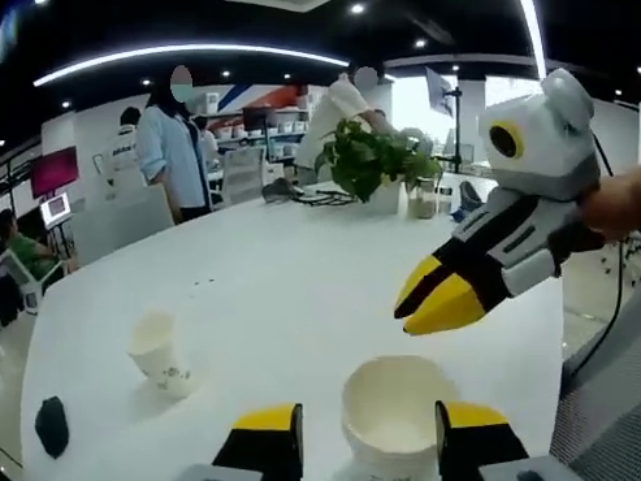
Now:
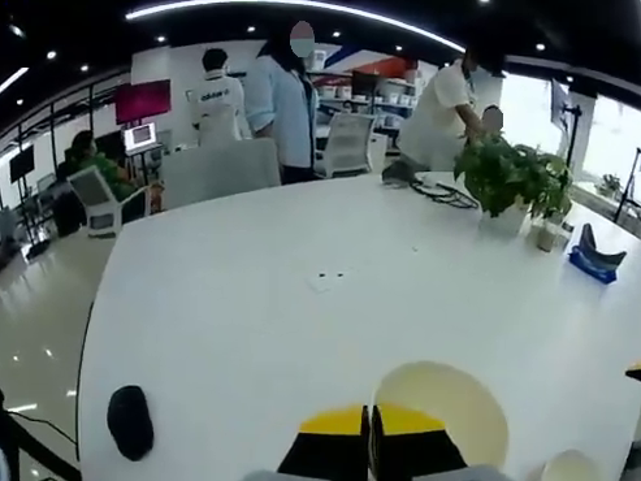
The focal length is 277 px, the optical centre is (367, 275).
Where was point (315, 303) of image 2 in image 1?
[190, 305]
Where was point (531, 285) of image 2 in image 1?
[404, 247]
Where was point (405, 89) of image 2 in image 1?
[298, 115]
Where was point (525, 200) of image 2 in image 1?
[392, 177]
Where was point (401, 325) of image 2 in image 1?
[261, 305]
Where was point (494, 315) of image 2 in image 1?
[358, 278]
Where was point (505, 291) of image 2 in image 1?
[373, 258]
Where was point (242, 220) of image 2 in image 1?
[140, 259]
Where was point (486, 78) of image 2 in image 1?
[373, 87]
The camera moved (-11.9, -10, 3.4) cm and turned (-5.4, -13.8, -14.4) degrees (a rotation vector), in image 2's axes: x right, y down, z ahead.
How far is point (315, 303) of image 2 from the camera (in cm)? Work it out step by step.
Match in image 1: (190, 305)
Lens distortion: too large to triangulate
Depth ≈ 44.4 cm
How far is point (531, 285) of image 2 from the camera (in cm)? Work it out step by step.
Match in image 1: (404, 247)
Lens distortion: too large to triangulate
Depth ≈ 54.5 cm
